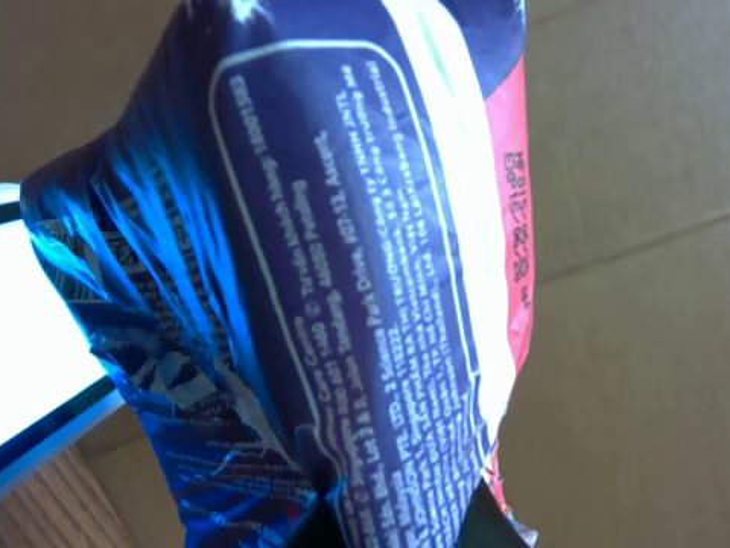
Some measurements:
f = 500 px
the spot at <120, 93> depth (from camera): 248 mm
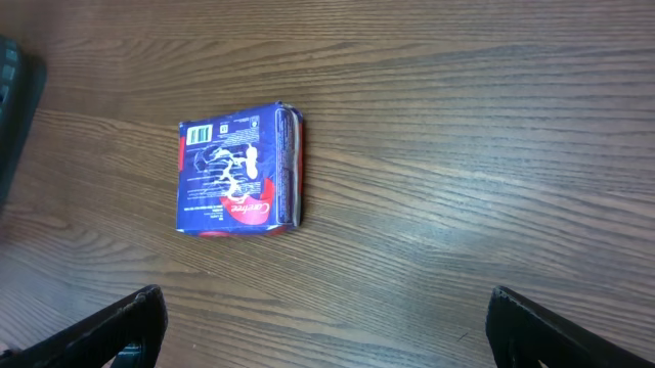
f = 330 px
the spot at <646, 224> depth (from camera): 245 mm
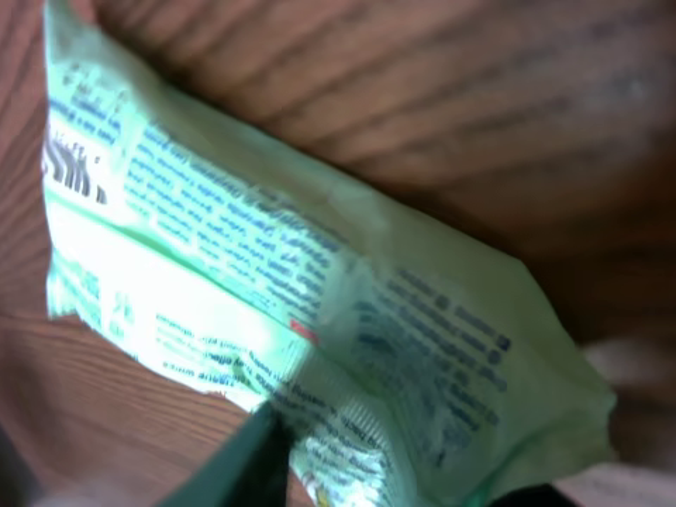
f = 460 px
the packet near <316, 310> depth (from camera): 78 mm
